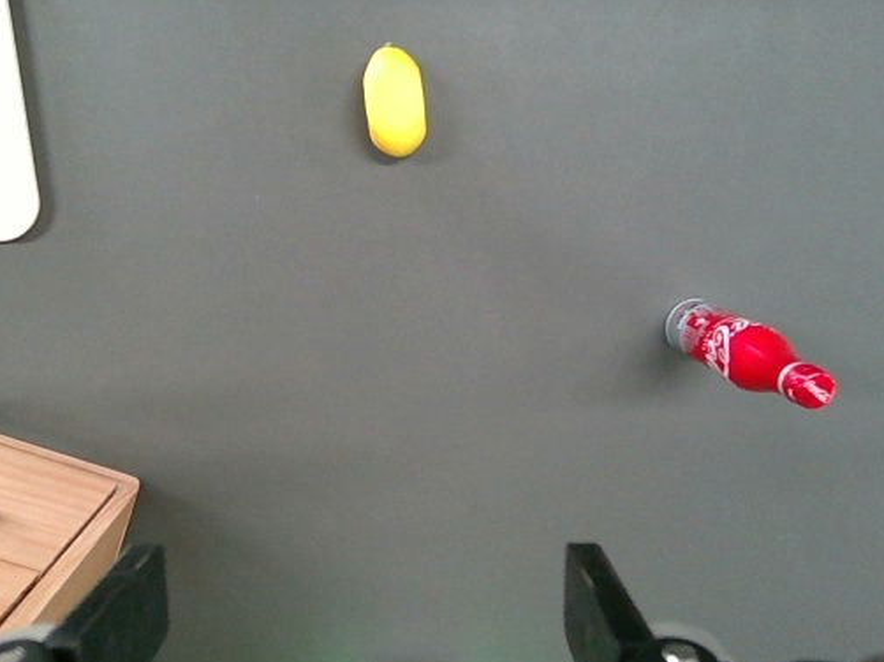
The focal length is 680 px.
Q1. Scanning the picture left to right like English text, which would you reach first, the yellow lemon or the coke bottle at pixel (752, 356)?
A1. The yellow lemon.

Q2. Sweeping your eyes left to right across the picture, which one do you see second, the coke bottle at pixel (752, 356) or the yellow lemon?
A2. The coke bottle.

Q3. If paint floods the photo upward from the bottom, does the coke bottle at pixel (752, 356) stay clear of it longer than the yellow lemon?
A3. No.

